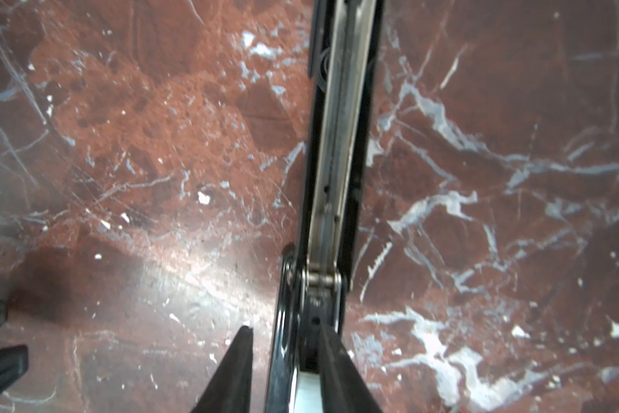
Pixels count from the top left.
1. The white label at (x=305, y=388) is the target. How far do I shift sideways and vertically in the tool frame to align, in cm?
The gripper should go 1.2 centimeters right and 4.4 centimeters down.
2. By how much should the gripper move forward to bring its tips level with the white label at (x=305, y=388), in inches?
Estimated 0.2 inches.
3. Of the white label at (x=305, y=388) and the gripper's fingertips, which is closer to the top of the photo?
The gripper's fingertips are closer to the top edge than the white label at (x=305, y=388).
